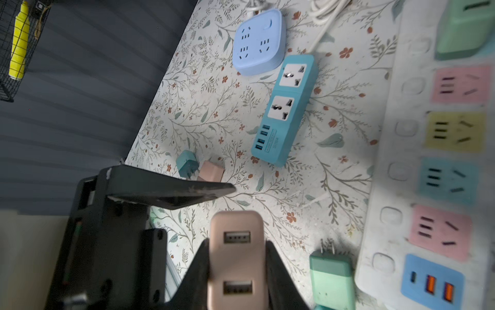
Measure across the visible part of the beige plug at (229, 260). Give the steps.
Real size ≈ 2.4 cm
Edges: (209, 260), (265, 260)
Size in the image = 265 − 209 = 56 px
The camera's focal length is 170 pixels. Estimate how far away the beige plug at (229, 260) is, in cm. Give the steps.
Depth = focal length × real size ÷ size in the image = 170 × 2.4 ÷ 56 = 7.3 cm
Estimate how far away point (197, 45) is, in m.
0.493
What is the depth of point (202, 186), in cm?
11.6
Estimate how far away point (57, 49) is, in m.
0.429
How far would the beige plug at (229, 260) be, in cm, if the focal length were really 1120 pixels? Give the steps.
Depth = focal length × real size ÷ size in the image = 1120 × 2.4 ÷ 56 = 48.0 cm
